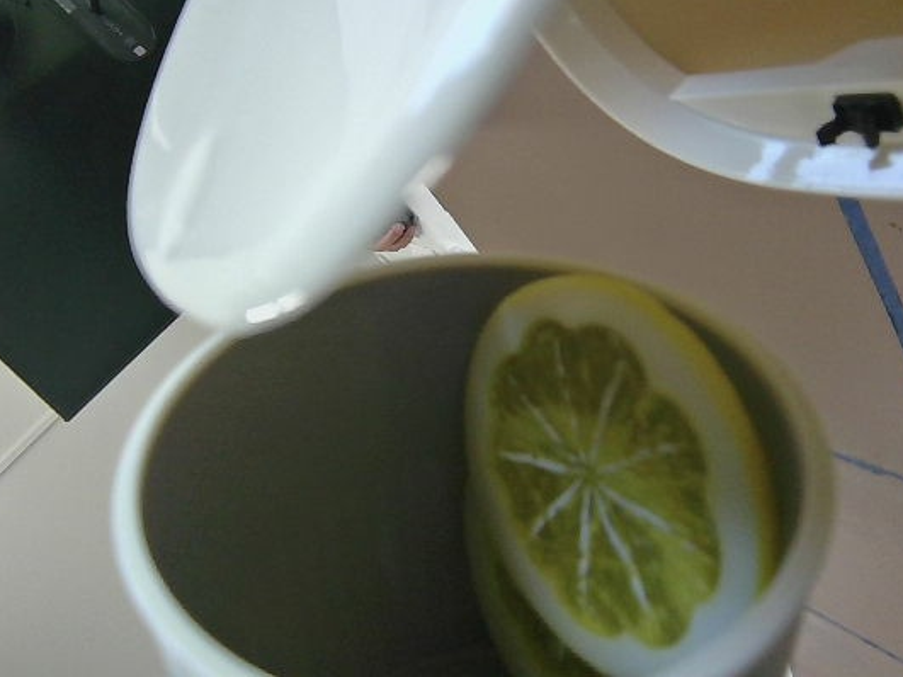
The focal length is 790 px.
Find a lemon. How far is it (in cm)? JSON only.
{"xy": [618, 468], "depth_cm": 11.7}
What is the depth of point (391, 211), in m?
0.144
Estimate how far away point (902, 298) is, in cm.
37.4
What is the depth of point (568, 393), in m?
0.122
